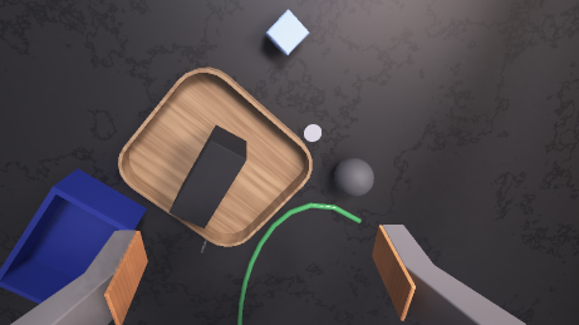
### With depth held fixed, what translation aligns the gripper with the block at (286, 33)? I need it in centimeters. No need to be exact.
right by 3 centimeters; up by 8 centimeters

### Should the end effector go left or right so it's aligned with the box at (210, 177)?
left

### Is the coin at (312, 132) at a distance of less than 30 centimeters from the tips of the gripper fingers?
yes

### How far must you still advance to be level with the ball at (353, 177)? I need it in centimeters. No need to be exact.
13 centimeters

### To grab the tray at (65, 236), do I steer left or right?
left

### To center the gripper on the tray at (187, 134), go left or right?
left

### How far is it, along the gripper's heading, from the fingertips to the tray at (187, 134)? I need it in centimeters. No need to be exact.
17 centimeters

